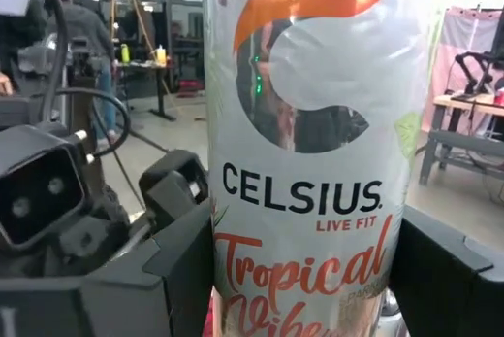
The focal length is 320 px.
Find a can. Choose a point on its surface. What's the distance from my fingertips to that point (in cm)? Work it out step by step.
Where the fingertips would meet: pixel (306, 213), depth ≈ 10.9 cm
Can: pixel (314, 131), depth ≈ 6.2 cm
Forward = object depth - fingertip depth = 6.2 - 10.9 = -4.7 cm
Right of the fingertips ≈ -0.3 cm
Down from the fingertips ≈ -2.4 cm
Distance = √(forward² + right² + down²) = √((-4.7)² + (-0.3)² + (-2.4)²) = 5.3 cm
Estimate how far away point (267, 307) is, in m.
0.077
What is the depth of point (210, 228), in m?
0.086
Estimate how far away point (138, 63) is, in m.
4.055
